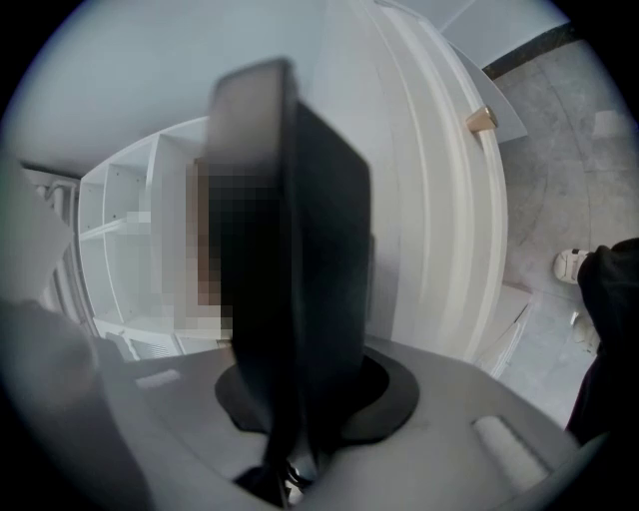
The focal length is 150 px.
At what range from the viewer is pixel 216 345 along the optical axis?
0.609m

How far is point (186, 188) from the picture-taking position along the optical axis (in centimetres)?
47.4

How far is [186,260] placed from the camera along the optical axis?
1.628 feet

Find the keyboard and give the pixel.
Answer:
(301, 300)

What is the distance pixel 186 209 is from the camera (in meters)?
0.486

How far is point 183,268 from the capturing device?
47.5cm

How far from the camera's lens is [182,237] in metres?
0.475

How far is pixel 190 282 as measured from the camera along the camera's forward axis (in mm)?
511
